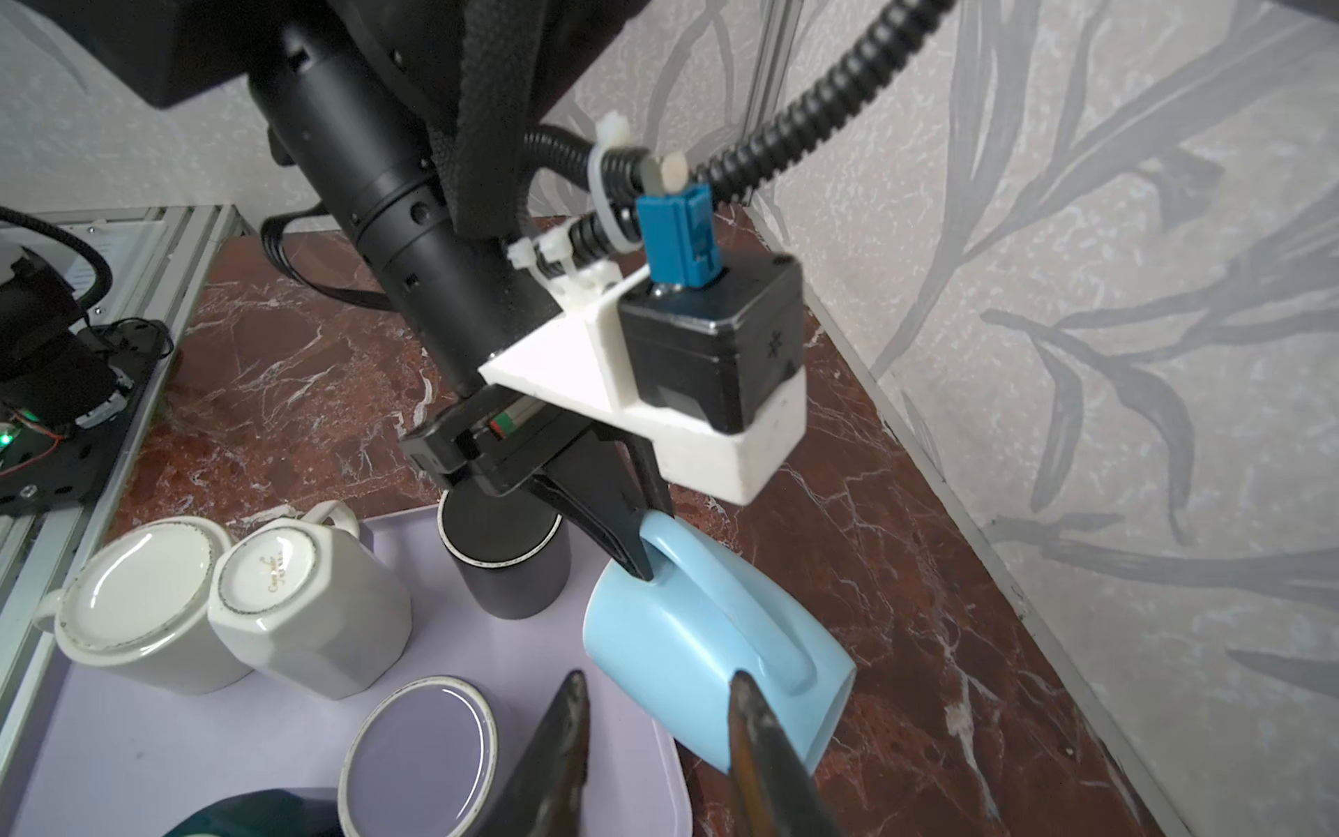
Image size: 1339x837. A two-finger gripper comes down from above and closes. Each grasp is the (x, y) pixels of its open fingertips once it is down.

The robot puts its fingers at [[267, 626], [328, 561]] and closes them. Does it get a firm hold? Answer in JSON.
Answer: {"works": false, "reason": "too_narrow"}

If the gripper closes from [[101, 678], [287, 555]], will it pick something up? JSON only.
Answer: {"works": false, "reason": "finger_hits_object"}

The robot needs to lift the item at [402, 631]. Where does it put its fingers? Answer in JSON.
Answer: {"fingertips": [[232, 677], [371, 534]]}

